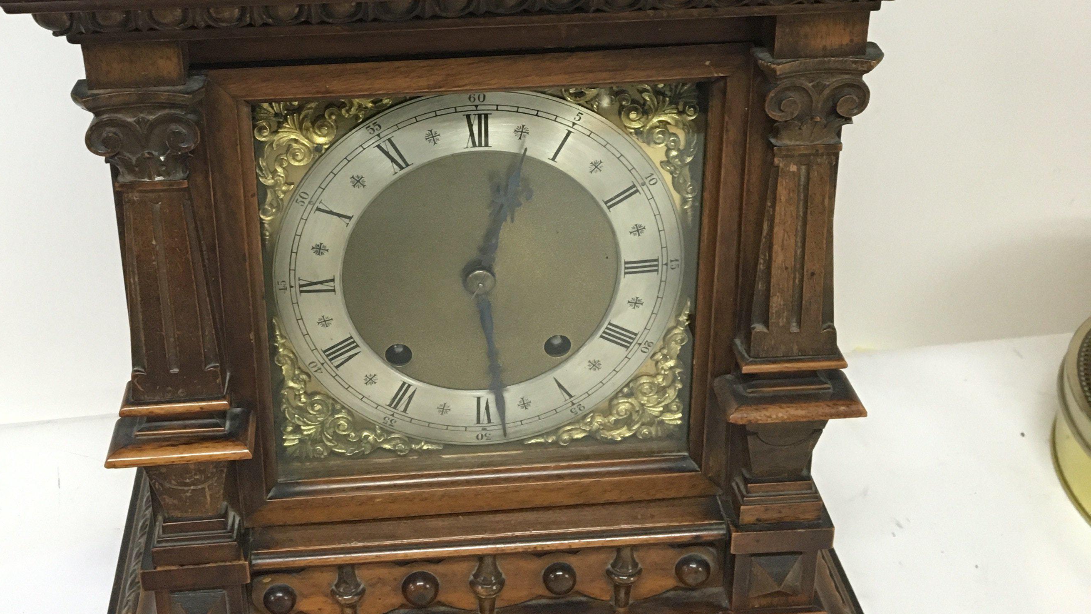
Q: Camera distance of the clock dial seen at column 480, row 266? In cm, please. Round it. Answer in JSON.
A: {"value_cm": 82}
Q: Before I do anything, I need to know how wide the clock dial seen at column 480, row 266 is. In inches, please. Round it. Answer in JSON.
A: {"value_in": 6}
